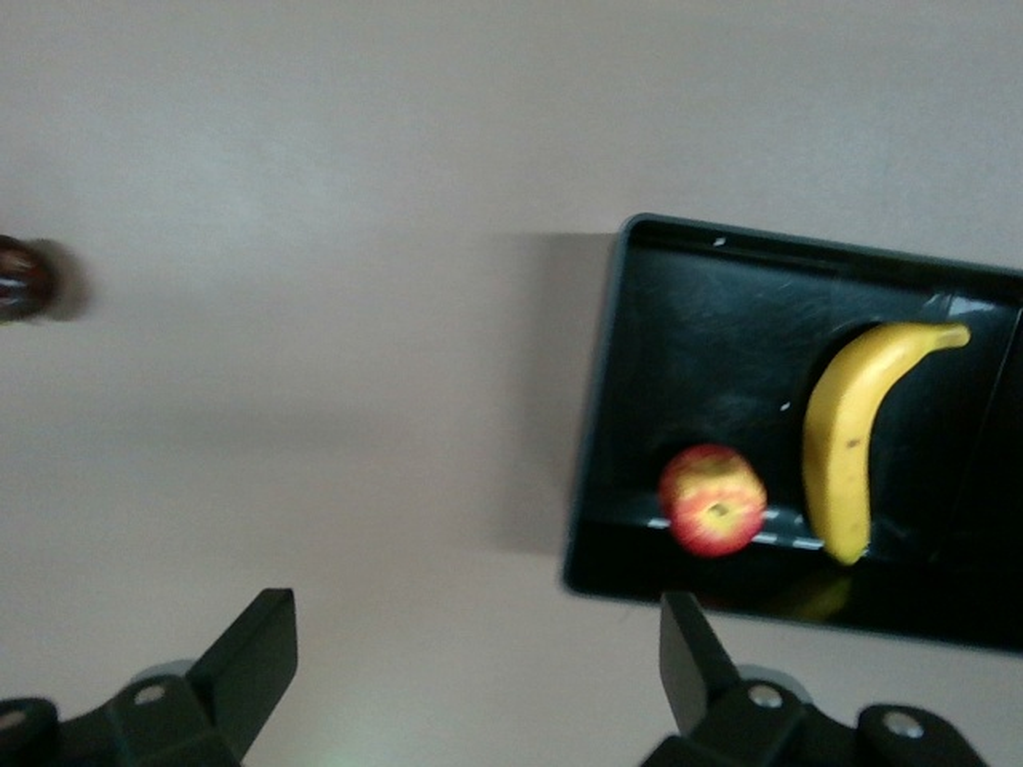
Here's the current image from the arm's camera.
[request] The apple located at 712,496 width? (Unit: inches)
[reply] 2.7 inches
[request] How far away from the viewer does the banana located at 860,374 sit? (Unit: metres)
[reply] 0.425 metres
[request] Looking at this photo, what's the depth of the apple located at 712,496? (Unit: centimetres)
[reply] 41.8 centimetres
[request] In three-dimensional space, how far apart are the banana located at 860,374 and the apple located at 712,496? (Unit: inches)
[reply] 5.3 inches
